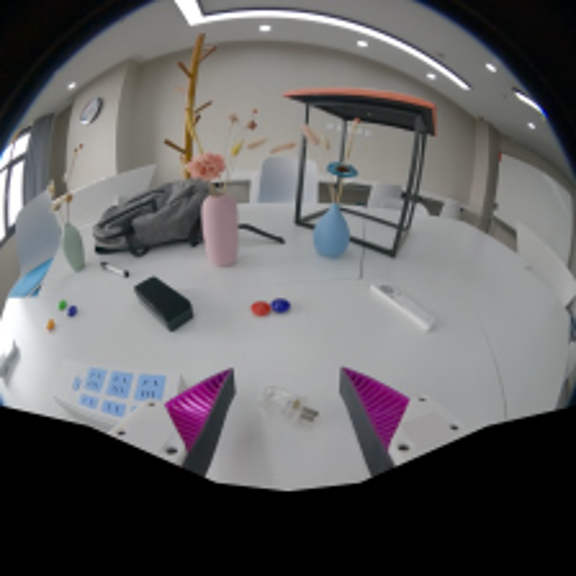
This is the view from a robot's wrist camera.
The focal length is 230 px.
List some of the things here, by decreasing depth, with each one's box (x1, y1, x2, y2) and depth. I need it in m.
gray backpack: [93, 180, 208, 257], 0.518 m
blue vase: [314, 203, 350, 257], 0.511 m
pink vase: [201, 193, 239, 267], 0.413 m
white remote control: [370, 285, 435, 332], 0.382 m
blue plastic button: [273, 298, 291, 314], 0.365 m
red plastic button: [252, 301, 270, 316], 0.357 m

